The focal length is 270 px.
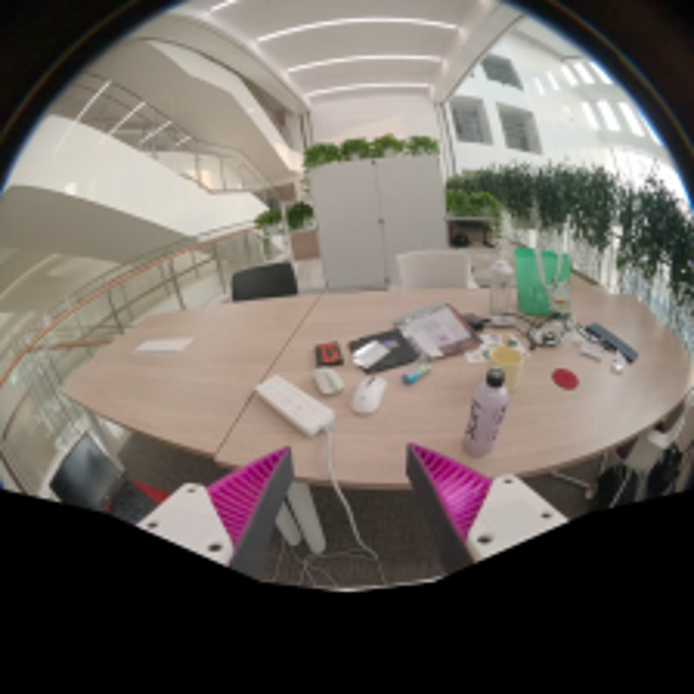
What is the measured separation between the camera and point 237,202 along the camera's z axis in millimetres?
4462

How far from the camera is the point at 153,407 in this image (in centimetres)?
67.1

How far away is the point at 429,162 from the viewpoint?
251.0 cm

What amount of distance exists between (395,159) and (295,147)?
4815mm

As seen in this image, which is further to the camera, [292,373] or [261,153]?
[261,153]

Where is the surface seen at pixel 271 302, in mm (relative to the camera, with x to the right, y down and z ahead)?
(-417, -233, 1401)

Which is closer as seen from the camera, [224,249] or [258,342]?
[258,342]

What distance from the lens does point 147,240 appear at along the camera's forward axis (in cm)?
256.9

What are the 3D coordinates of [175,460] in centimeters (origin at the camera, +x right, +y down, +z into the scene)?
(-147.7, 97.4, 179.0)

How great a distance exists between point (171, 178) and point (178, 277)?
1570mm

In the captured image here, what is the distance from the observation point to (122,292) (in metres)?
2.251

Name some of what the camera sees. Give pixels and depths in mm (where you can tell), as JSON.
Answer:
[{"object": "green container", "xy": [543, 286], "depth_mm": 823}, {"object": "white keyboard", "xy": [298, 404], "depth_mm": 600}, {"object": "white cabinet", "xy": [373, 224], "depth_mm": 2978}, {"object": "counter", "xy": [187, 388], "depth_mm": 749}, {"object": "open laptop", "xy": [432, 333], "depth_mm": 841}, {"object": "dark chair", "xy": [88, 472]}]

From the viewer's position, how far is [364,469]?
458 millimetres

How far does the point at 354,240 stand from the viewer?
3094 millimetres

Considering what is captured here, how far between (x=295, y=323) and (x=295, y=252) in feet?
8.474

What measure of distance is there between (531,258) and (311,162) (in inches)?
113.65

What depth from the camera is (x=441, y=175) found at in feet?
8.370

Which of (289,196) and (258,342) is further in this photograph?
(289,196)
